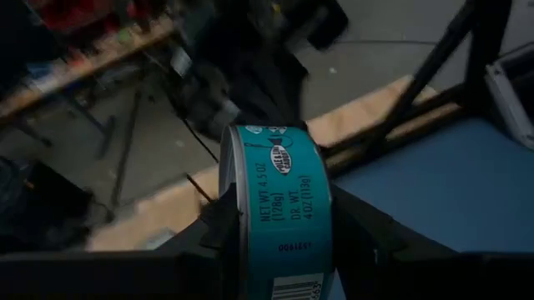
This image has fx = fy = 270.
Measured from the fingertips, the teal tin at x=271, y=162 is 2.6 cm away.
